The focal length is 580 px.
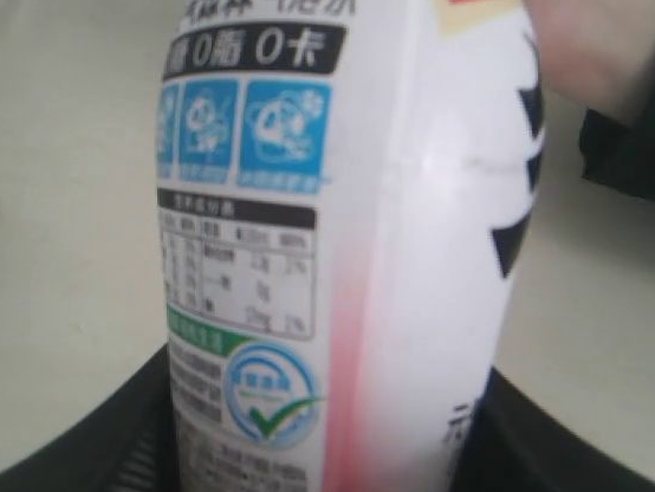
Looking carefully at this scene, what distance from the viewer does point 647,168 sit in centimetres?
24.2

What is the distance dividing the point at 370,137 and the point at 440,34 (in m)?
0.015

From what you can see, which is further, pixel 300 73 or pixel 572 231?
pixel 572 231

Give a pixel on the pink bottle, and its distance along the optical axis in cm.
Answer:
(338,243), 7.3 cm

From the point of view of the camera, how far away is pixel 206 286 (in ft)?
0.265

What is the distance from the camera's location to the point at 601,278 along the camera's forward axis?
322 millimetres

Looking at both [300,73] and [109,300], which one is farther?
[109,300]

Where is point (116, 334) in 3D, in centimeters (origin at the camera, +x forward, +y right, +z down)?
(31.0, -11.2, 4.7)

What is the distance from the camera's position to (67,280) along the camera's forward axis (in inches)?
12.36

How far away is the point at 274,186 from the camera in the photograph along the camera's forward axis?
7.3 cm

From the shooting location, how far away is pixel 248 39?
0.074 metres

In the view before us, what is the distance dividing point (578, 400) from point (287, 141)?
0.952ft

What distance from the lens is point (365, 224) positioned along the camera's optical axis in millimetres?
72

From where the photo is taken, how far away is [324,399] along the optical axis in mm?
78

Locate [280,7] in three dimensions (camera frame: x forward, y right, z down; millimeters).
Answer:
(74, -6, -31)

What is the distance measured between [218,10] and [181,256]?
0.035 metres

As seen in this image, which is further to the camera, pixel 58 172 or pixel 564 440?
pixel 58 172
